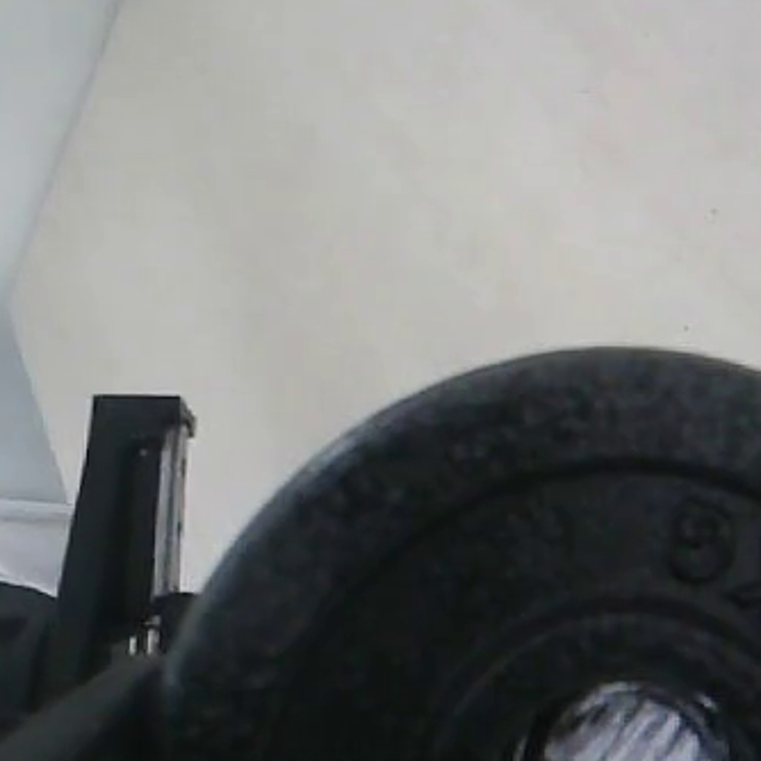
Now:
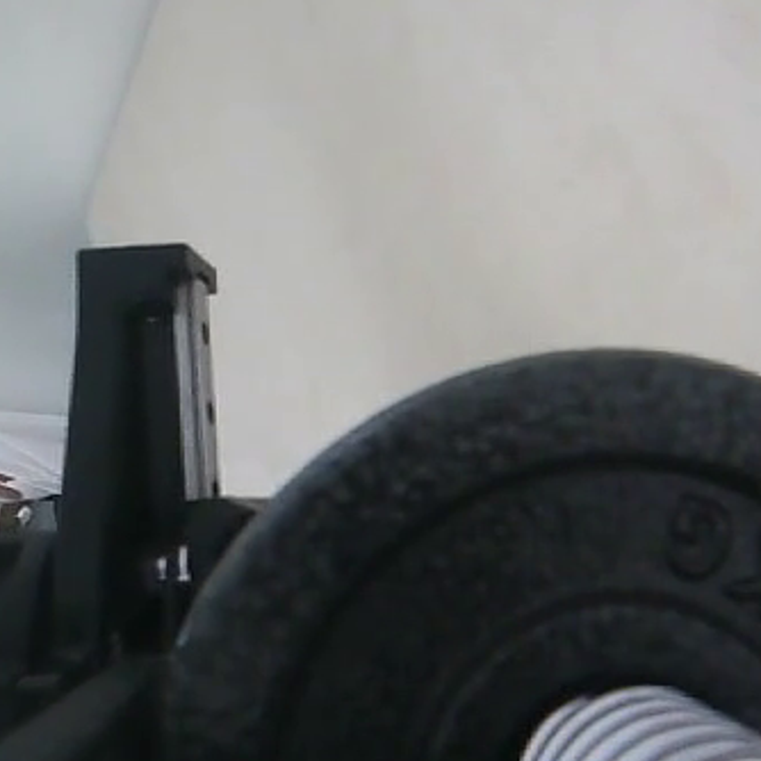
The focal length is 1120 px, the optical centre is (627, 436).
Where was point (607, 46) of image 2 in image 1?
[480, 158]
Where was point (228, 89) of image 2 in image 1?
[147, 191]
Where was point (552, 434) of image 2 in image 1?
moved
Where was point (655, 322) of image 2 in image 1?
hidden
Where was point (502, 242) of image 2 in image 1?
[392, 329]
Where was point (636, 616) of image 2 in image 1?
moved
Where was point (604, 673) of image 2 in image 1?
moved
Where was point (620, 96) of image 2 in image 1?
[492, 202]
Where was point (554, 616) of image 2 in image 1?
moved
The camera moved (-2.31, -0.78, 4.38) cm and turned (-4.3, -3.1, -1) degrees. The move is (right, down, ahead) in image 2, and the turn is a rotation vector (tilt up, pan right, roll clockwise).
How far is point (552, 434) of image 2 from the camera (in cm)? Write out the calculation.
In image 1: it moved, so can't triangulate
Depth ≈ 9.6 cm
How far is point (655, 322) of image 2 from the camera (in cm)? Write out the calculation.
In image 1: hidden, so can't triangulate
Depth ≈ 34.4 cm
